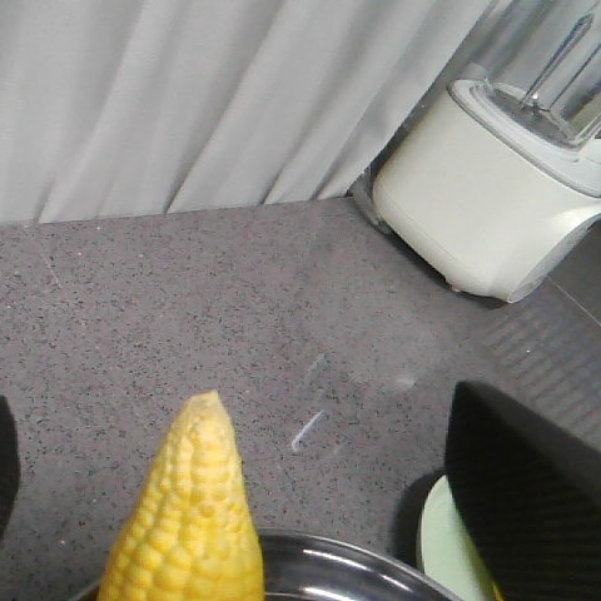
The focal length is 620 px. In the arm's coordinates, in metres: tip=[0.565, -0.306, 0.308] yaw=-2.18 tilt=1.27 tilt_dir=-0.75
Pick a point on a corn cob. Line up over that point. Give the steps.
Corn cob: at (188, 544)
Going straight down, the gripper lands at: (166, 511)
Gap right in the image ≈ 0.006 m
Gap up in the image ≈ -0.005 m
Image right, in the arm's axes = (cos(yaw), sin(yaw)) = (cos(-2.18), sin(-2.18)) = (-0.572, -0.820)
Image up, in the arm's axes = (-sin(yaw), cos(yaw)) = (0.820, -0.572)
Move = gap right × image right + gap up × image up = 0.006 × (-0.572, -0.820) + (-0.005) × (0.820, -0.572) = (-0.008, -0.002) m
New position = tip + move = (0.565, -0.306) + (-0.008, -0.002) = (0.557, -0.308) m
Distance to move = √((-0.008)² + (-0.002)²) = 0.008 m
Lined up before the move (within 0.02 m)? 0.008 < 0.02, so yes
